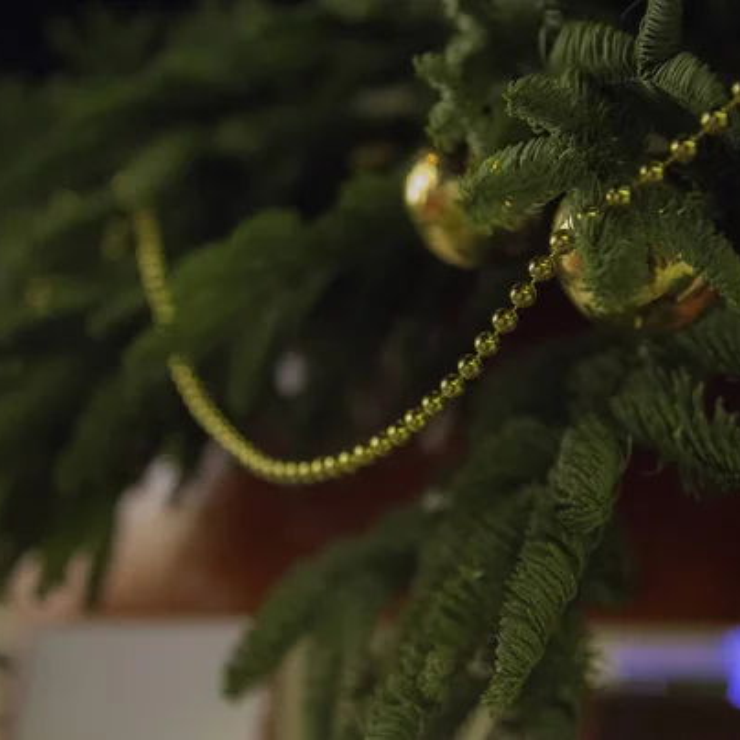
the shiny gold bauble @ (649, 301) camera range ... 0.65 meters
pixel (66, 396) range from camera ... 0.89 meters
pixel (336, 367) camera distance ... 0.97 meters
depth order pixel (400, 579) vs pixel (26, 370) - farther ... Pixel (26, 370)
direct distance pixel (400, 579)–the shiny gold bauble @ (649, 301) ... 0.20 meters
